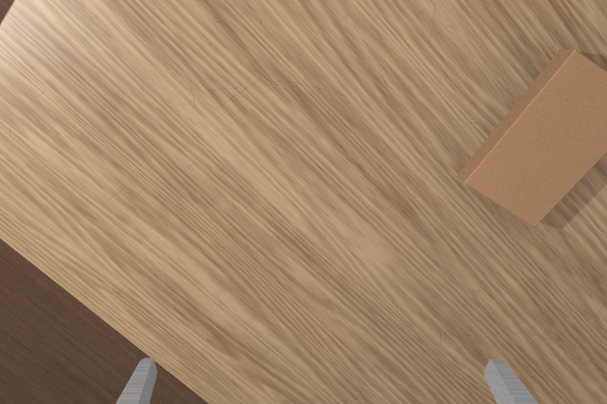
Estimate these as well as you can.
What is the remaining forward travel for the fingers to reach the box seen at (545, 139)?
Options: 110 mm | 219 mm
219 mm
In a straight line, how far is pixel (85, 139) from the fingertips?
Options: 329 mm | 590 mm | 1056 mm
329 mm
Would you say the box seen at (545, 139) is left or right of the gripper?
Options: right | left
right
